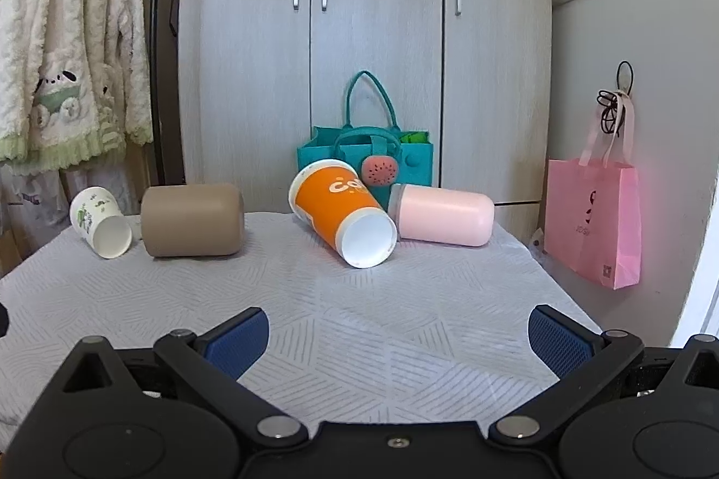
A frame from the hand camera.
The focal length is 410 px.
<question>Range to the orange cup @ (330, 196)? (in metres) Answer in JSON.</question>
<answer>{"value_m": 0.406}</answer>
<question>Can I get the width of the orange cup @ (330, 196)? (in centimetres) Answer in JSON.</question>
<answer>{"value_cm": 6.6}</answer>
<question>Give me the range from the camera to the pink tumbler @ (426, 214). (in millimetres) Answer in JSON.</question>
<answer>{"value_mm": 432}</answer>
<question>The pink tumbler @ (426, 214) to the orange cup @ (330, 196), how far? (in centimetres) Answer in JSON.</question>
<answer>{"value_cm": 10.4}</answer>
